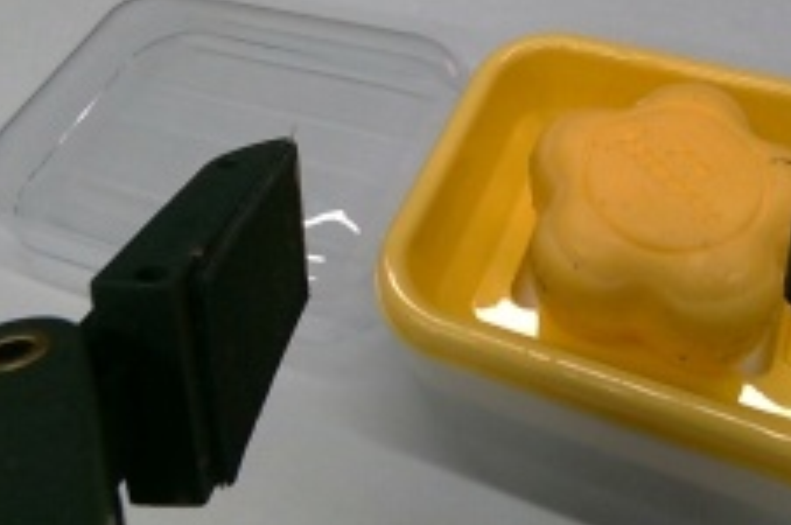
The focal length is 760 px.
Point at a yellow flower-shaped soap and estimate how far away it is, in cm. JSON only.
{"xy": [666, 190], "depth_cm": 15.6}
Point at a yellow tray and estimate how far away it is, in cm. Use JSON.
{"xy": [757, 425], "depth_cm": 13.6}
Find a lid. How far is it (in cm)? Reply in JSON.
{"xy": [197, 78], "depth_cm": 25.9}
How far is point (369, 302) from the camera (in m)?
0.201
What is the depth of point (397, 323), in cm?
16.0
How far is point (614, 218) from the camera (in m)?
0.154
